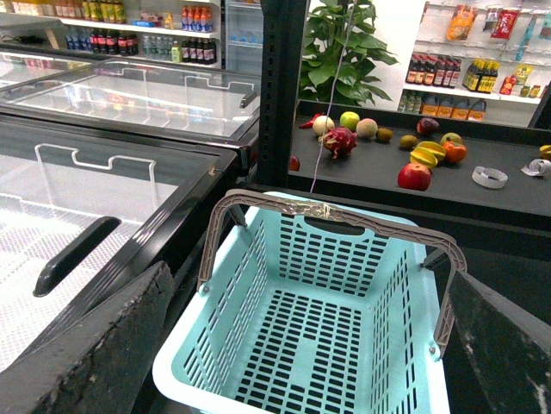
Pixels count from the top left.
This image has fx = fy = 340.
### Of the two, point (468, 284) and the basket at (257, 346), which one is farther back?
The basket at (257, 346) is deeper.

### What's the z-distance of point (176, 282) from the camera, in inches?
Looks like 24.0 inches.

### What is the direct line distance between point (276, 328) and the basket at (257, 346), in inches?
I'd say 2.0 inches.

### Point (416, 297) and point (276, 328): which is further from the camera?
It's point (276, 328).

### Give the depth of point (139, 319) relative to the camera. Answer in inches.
Looks like 3.2 inches.

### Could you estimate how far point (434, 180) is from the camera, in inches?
About 46.5 inches from the camera.

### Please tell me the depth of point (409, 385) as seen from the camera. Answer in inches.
I'd estimate 15.5 inches.

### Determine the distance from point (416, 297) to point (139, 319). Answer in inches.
About 17.9 inches apart.

